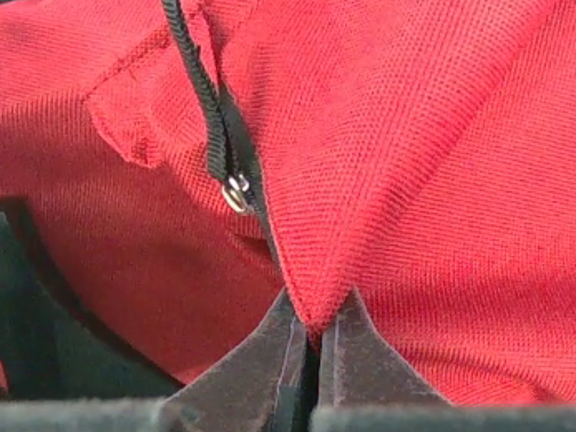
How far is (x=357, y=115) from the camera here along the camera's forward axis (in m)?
0.153

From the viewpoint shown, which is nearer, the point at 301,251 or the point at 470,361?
the point at 301,251

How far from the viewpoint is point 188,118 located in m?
0.180

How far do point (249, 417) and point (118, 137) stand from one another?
13.1cm

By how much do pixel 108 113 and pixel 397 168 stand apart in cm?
8.8

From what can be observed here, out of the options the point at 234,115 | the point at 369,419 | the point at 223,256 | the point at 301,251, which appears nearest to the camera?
the point at 369,419

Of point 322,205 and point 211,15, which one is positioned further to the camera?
point 211,15

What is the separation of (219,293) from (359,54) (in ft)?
0.274

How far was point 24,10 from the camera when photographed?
7.72 inches

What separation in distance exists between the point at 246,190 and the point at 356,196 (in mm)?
36

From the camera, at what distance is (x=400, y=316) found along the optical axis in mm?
179

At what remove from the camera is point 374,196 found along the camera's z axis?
5.67 inches

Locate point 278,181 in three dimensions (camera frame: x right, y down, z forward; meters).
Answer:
(-0.002, -0.008, 0.152)

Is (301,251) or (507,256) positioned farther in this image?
(507,256)

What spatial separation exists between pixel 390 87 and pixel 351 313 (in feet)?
0.204

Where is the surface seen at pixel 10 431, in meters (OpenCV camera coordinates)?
(-0.014, 0.011, 0.034)

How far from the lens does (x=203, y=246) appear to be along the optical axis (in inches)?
7.84

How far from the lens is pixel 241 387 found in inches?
3.35

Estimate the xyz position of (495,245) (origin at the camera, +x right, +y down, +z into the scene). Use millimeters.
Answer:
(60, 8, 183)

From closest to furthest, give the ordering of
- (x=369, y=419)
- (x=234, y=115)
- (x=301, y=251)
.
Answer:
(x=369, y=419) → (x=301, y=251) → (x=234, y=115)

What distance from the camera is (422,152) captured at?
150 mm

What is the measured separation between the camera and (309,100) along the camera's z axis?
0.540 ft

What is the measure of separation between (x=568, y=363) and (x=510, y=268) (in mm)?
31
